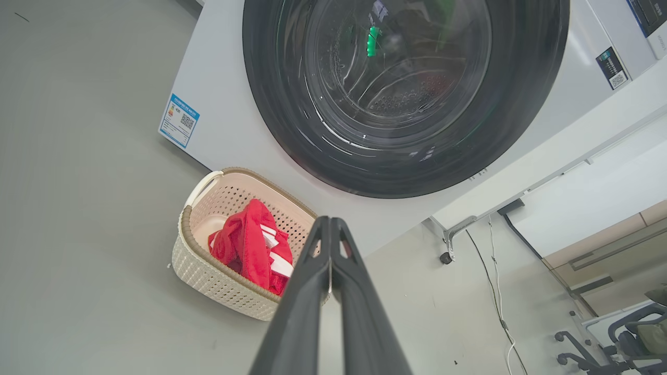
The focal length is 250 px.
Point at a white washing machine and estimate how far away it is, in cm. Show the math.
Location: (373, 99)
Edge pixels: (159, 127), (565, 127)
Apparent size = 565 − 159 = 406 px
Physical size ≈ 79.6 cm
Depth = focal length × physical size ÷ apparent size = 250 × 79.6 ÷ 406 = 49.0 cm
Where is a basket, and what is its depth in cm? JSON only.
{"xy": [227, 188], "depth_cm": 50.7}
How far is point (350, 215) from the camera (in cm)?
61.0
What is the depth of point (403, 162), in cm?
47.8
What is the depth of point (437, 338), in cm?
87.5
